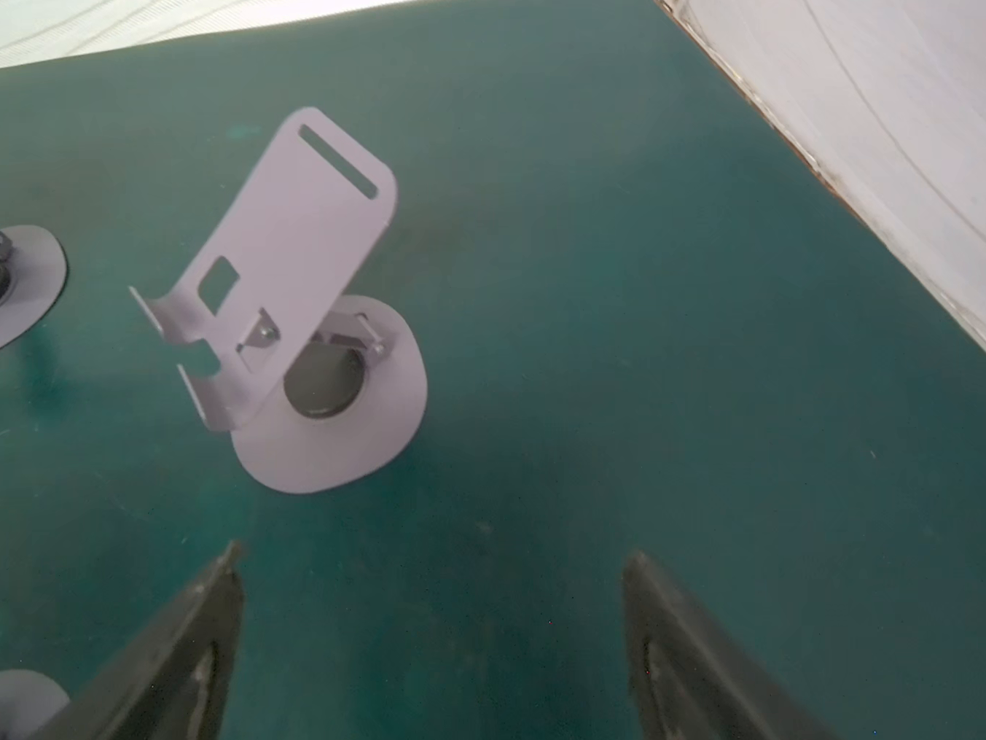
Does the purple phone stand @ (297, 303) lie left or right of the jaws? left
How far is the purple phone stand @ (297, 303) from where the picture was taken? 14.2 centimetres
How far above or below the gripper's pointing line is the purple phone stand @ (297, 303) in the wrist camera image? up 2.3 centimetres
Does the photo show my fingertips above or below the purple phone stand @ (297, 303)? below
